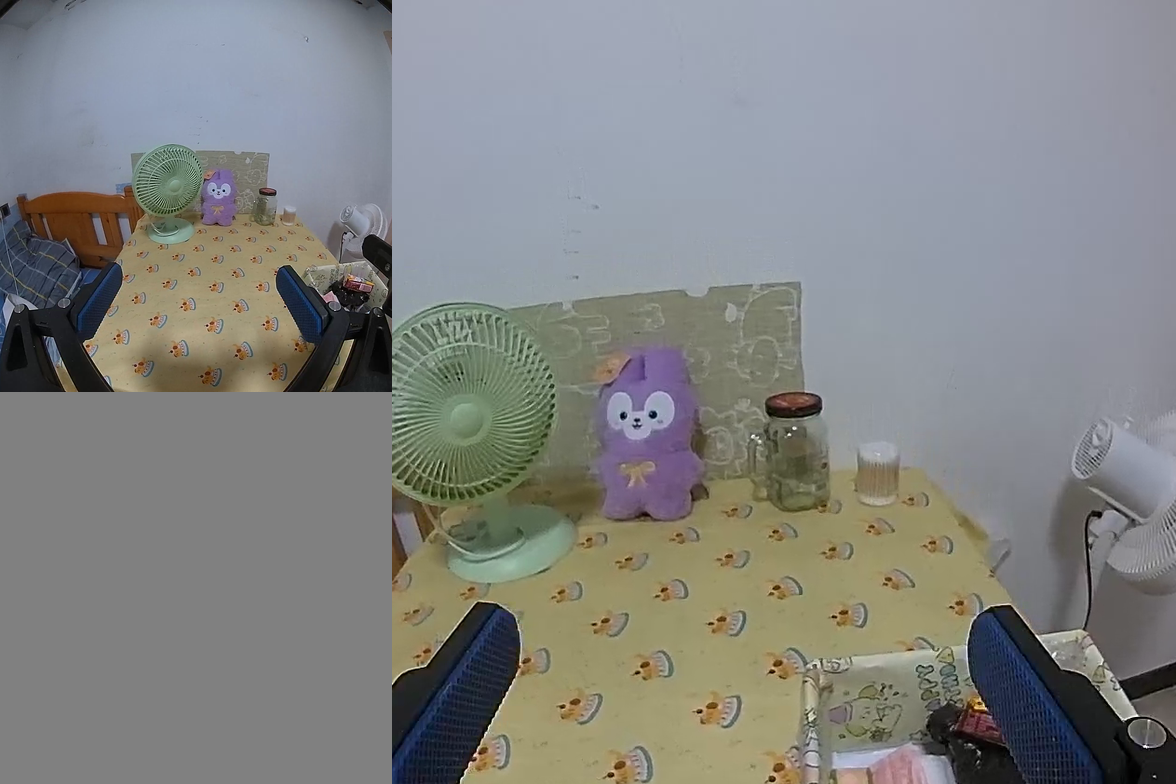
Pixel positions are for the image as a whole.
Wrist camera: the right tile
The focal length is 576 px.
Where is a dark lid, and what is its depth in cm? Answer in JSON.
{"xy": [793, 405], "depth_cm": 70.3}
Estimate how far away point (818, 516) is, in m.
0.72
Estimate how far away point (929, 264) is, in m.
0.74
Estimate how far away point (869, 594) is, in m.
0.56
